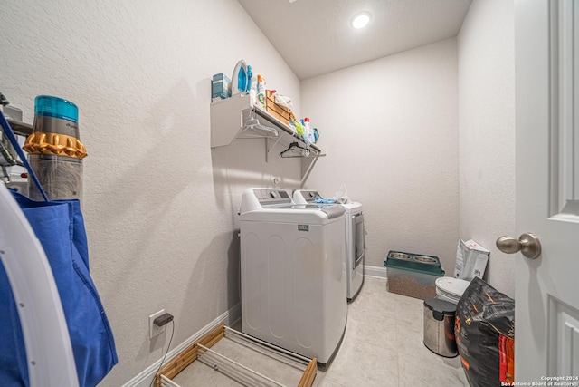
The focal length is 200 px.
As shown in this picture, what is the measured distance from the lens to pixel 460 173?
2061 millimetres

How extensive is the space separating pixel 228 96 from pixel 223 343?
1.77m

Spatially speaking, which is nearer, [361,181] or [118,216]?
[118,216]

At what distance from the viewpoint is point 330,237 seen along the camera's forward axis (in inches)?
49.2

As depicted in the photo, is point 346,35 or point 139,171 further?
point 346,35

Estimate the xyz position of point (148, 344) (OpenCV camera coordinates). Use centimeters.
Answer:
(-75, 80, 104)

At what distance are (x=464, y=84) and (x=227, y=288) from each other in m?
2.88

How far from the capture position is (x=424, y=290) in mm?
1976

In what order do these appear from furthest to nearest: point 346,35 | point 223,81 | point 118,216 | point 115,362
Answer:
point 346,35 > point 223,81 > point 118,216 > point 115,362

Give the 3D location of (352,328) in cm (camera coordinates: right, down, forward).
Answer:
(50, 107, 156)

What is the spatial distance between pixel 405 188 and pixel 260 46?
226 cm

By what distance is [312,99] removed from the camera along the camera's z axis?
290cm

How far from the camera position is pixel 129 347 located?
0.96 m

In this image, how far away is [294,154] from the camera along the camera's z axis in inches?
98.7

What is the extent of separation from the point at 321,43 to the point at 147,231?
249 cm

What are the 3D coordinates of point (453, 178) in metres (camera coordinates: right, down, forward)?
(1.81, -0.16, 2.16)

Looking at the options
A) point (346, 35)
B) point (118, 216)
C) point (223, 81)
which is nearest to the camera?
point (118, 216)

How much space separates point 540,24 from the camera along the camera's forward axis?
546 millimetres

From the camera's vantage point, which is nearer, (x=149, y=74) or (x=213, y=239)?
(x=149, y=74)

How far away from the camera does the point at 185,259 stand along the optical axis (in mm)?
1242

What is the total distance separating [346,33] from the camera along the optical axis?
206 centimetres

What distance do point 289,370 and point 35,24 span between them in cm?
195

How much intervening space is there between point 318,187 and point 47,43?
2.54 meters
